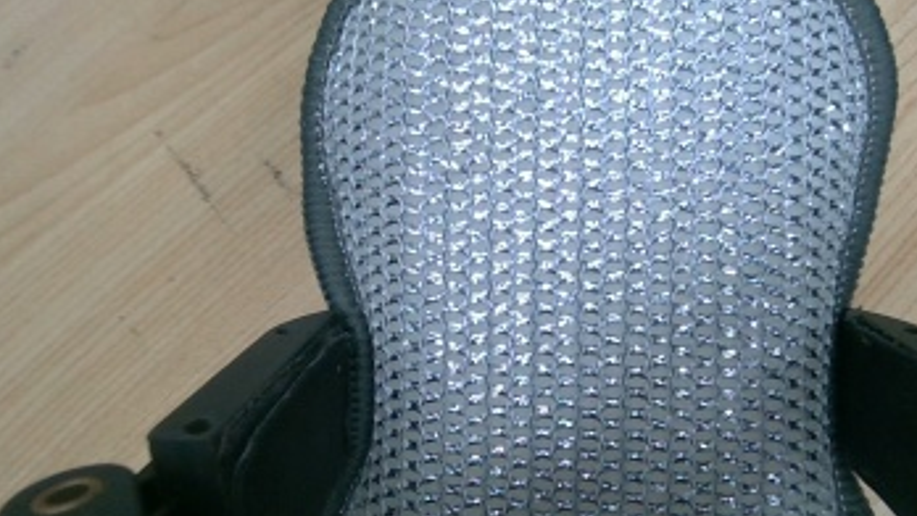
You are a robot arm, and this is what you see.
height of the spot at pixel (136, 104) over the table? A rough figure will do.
0 in
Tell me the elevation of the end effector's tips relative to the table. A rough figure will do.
2 in
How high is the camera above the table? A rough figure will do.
6 in
